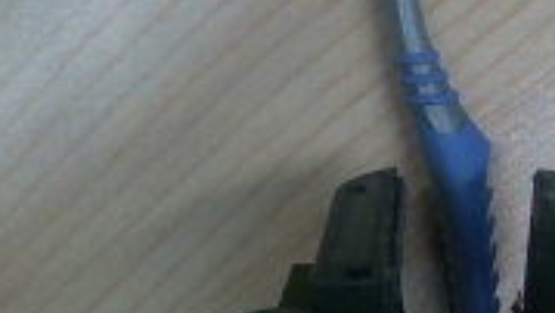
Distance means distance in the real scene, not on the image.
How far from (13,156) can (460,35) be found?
8.1 cm

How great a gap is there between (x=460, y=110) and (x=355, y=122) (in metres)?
0.019

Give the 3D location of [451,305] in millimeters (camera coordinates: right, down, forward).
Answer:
(31, 26, 115)

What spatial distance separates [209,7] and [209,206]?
34 mm

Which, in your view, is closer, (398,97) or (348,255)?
(348,255)

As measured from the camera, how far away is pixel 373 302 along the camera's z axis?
7.2cm

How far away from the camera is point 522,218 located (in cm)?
11.6

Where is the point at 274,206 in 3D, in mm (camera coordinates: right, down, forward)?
(0, 9, 122)

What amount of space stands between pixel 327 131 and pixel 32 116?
0.051 metres

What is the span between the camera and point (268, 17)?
0.397ft

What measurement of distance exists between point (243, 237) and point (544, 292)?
56 mm

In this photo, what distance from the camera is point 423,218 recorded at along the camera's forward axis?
0.119 meters

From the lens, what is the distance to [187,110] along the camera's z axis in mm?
123

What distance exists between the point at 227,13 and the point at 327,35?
0.69 inches

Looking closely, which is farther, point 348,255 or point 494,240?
point 494,240

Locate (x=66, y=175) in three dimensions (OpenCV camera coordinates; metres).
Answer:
(-0.036, 0.004, 0.126)

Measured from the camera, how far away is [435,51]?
0.373ft

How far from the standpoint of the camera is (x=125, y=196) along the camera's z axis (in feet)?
0.410

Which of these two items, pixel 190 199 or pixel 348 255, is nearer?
pixel 348 255

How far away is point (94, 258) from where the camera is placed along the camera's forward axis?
0.126 meters

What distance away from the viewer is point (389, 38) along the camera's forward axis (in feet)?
0.389
